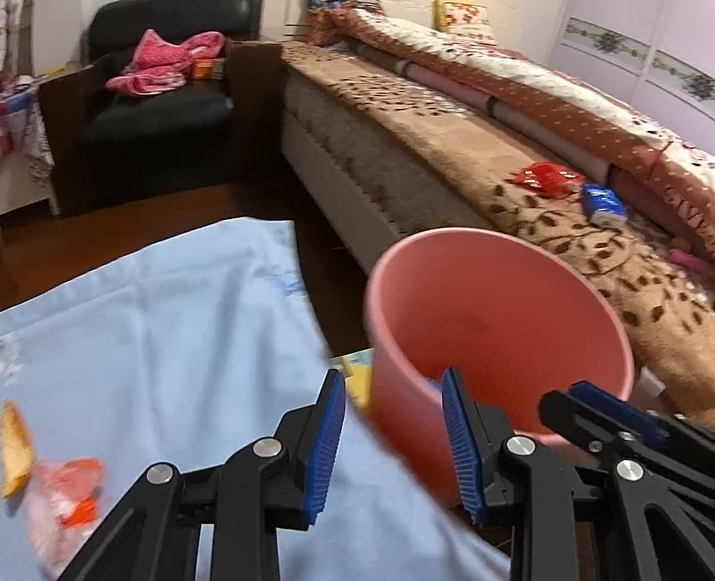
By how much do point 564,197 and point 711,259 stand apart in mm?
269

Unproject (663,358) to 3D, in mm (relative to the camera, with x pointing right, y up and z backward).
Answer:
(323, -75, -285)

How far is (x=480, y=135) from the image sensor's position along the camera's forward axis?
61.1 centimetres

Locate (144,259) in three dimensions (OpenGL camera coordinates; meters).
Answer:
(-0.185, 0.026, -0.278)

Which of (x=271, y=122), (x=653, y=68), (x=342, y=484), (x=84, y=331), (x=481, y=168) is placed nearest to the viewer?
(x=342, y=484)

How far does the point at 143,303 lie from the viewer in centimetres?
25.8

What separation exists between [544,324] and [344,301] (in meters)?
0.694

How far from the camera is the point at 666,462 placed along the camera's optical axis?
8.4 centimetres

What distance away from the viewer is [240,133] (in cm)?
119.5

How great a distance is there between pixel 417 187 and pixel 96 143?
1.109 m

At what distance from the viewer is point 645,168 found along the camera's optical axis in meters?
0.412

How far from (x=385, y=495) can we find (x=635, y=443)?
13.3 centimetres

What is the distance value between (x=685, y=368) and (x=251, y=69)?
135.9 cm

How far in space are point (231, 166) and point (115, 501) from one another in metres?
1.304

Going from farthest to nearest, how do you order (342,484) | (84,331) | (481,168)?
(481,168)
(84,331)
(342,484)

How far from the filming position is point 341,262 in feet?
3.594

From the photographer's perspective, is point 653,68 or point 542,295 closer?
point 542,295

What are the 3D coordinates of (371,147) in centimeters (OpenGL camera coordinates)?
(2.6, 30.7, -74.9)

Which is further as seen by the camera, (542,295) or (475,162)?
(475,162)

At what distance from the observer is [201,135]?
112.7 centimetres

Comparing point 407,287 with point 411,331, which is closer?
point 407,287

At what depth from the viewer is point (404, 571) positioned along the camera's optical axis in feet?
0.491

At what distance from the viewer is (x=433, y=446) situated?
22.1 cm
